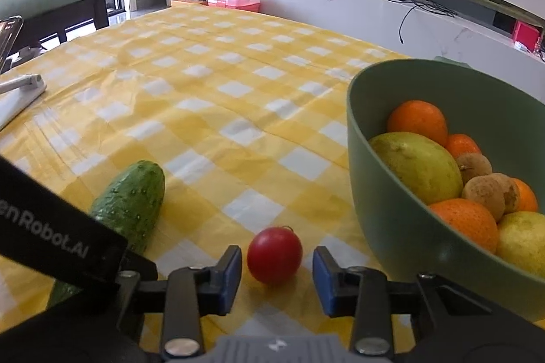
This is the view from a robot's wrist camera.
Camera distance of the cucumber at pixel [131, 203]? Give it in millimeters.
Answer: The camera is 163 millimeters from the cucumber at pixel [131, 203].
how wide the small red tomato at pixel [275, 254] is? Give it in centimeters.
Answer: Around 2.7 centimeters, I'd say.
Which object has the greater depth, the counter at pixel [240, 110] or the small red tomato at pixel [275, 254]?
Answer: The more distant is the counter.
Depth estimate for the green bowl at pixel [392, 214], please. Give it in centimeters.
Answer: 12.1 centimeters or so.
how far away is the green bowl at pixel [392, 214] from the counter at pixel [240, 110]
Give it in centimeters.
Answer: 20.3 centimeters or so.
